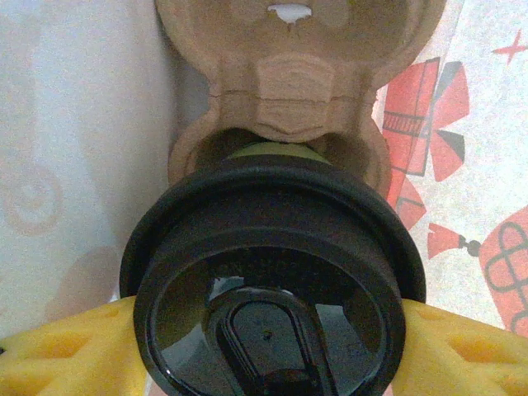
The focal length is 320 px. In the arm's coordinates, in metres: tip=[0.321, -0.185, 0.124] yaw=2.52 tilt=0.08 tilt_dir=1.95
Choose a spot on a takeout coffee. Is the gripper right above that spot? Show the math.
Takeout coffee: pixel (272, 298)
Spot straight below the gripper: (268, 315)
Error right in the picture ≈ 0.000 m
Error up in the picture ≈ 0.019 m
Picture right, in the arm's axes = (cos(yaw), sin(yaw)) = (cos(2.52), sin(2.52)) = (-0.813, 0.582)
Picture up, in the arm's axes = (-sin(yaw), cos(yaw)) = (-0.582, -0.813)
Move = error right × picture right + error up × picture up = 0.000 × (-0.813, 0.582) + 0.019 × (-0.582, -0.813) = (-0.011, -0.015) m
Goal = tip + move = (0.321, -0.185) + (-0.011, -0.015) = (0.310, -0.200) m
Distance to move = √((-0.011)² + (-0.015)²) = 0.019 m
Lined up (within 0.02 m)? 0.019 < 0.02, so yes
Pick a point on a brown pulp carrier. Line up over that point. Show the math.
Brown pulp carrier: pixel (289, 74)
Spot straight below the gripper: (268, 315)
Error right in the picture ≈ 0.012 m
Error up in the picture ≈ 0.055 m
Picture right, in the arm's axes = (cos(yaw), sin(yaw)) = (cos(2.52), sin(2.52)) = (-0.813, 0.582)
Picture up, in the arm's axes = (-sin(yaw), cos(yaw)) = (-0.582, -0.813)
Move = error right × picture right + error up × picture up = 0.012 × (-0.813, 0.582) + 0.055 × (-0.582, -0.813) = (-0.042, -0.038) m
Goal = tip + move = (0.321, -0.185) + (-0.042, -0.038) = (0.279, -0.223) m
Distance to move = √((-0.042)² + (-0.038)²) = 0.057 m
Lined up to begin with (within 0.02 m)? 0.057 ≥ 0.02, so no
